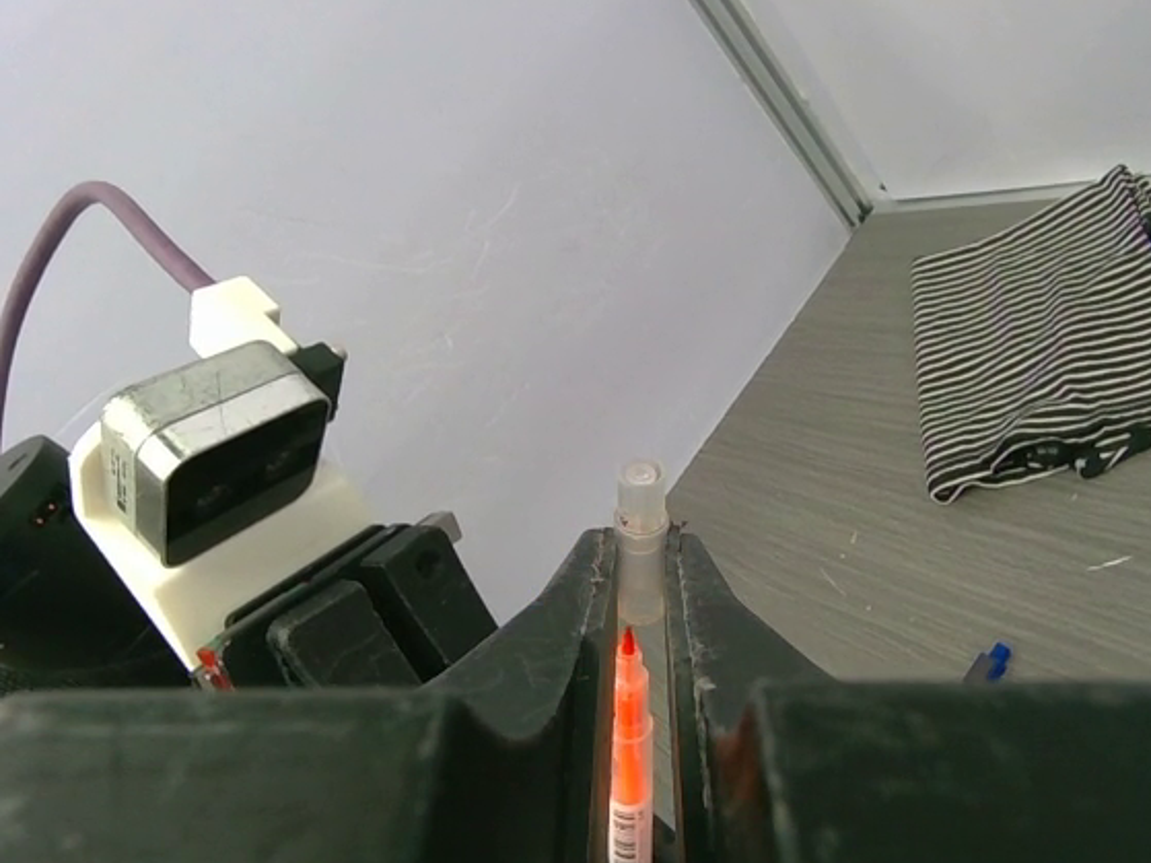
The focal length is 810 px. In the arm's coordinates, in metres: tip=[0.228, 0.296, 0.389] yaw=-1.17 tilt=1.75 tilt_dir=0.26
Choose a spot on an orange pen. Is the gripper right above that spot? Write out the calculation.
Orange pen: pixel (629, 787)
Spot straight below the gripper: below the picture
Offset right in the picture ≈ -0.033 m
Offset up in the picture ≈ -0.019 m (as if seen from straight overhead; perspective puts the point's pixel above the landing spot)
Picture right, in the arm's axes = (cos(yaw), sin(yaw)) = (cos(-1.17), sin(-1.17)) = (0.390, -0.921)
Picture up, in the arm's axes = (-sin(yaw), cos(yaw)) = (0.921, 0.390)
Move = offset right * picture right + offset up * picture up = -0.033 * (0.390, -0.921) + (-0.019) * (0.921, 0.390) = (-0.030, 0.023) m
Goal = tip + move = (0.228, 0.296) + (-0.030, 0.023) = (0.198, 0.319) m
Length of the move = sqrt((-0.030)^2 + 0.023^2) = 0.038 m
Lined up (within 0.02 m)? 0.038 >= 0.02, so no
